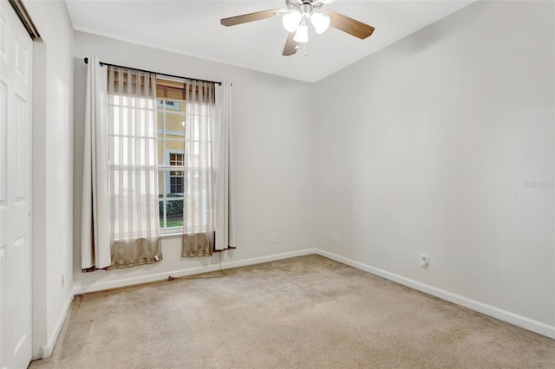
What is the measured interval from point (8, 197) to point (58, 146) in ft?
2.80

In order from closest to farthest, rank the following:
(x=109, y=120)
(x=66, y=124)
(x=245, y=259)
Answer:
(x=66, y=124) → (x=109, y=120) → (x=245, y=259)

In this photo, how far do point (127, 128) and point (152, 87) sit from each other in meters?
0.53

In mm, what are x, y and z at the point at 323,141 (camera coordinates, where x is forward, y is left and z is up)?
(4242, -687, 636)

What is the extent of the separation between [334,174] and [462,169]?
172 cm

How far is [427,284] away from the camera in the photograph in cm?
285

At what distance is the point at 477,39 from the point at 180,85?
3019 millimetres

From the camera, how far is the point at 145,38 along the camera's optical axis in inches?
121

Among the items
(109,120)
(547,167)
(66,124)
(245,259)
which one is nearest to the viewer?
(547,167)

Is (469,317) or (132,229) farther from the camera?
(132,229)

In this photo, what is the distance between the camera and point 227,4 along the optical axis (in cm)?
248

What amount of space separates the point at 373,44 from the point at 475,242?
2303 millimetres

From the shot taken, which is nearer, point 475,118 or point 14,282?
point 14,282

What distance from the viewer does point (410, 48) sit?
3.02 metres

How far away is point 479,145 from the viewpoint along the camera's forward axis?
245 centimetres

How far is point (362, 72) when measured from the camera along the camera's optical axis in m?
3.59

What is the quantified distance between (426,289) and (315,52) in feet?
9.46

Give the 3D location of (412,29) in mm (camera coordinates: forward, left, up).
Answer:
(2918, -1374, 1577)

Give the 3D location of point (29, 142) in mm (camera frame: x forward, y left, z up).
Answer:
(1729, 1495, 254)

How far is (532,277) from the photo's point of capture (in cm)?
215

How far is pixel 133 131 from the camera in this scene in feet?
10.0

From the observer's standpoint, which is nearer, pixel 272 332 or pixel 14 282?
pixel 14 282

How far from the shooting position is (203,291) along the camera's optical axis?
2.92 meters
